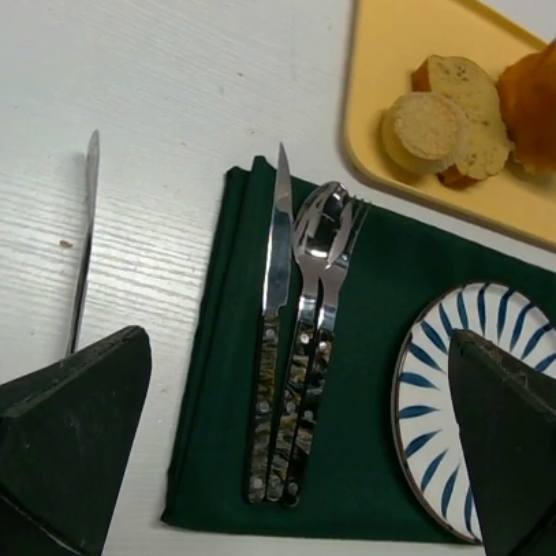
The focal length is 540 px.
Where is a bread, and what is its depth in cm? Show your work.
Location: (425, 127)
Edge pixels: (394, 102), (454, 162)
Apparent span = √((454 − 394)² + (162 − 102)²) = 85 px
Real span ≈ 6.6 cm
Distance from the camera = focal length × real span ÷ apparent span = 540 × 6.6 ÷ 85 = 41.9 cm
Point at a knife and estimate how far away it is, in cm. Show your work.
Location: (276, 284)
Edge pixels: (255, 502), (288, 163)
Apparent span = √((288 − 255)² + (502 − 163)²) = 341 px
Real span ≈ 22.2 cm
Distance from the camera = focal length × real span ÷ apparent span = 540 × 22.2 ÷ 341 = 35.2 cm
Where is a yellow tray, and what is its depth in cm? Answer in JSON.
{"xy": [413, 15], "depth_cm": 48.2}
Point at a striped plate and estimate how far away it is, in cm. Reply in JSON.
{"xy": [492, 309], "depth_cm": 45.2}
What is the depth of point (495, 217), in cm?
49.2
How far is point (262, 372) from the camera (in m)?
0.340
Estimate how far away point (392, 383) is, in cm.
38.5
